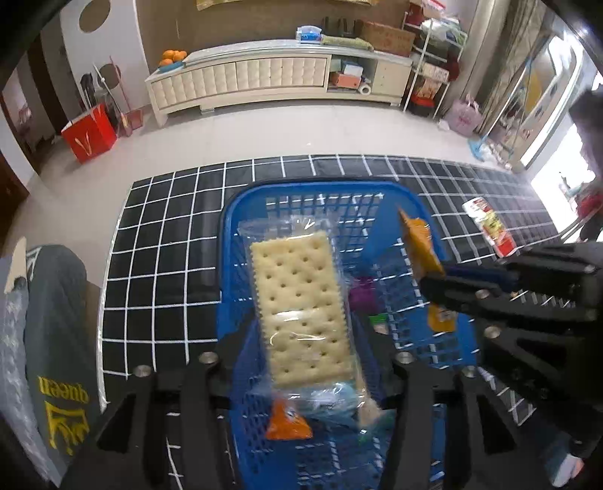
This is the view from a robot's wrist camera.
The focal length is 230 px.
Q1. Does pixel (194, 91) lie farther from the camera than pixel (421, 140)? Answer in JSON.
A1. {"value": false}

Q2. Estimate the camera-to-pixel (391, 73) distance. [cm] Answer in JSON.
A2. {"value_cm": 113.2}

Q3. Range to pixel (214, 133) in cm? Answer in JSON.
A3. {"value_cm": 112.0}

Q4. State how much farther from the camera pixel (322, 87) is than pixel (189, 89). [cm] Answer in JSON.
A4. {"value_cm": 19.8}

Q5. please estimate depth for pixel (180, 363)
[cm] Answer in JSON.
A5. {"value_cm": 22.5}

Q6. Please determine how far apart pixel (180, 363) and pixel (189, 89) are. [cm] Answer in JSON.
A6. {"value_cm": 149.1}

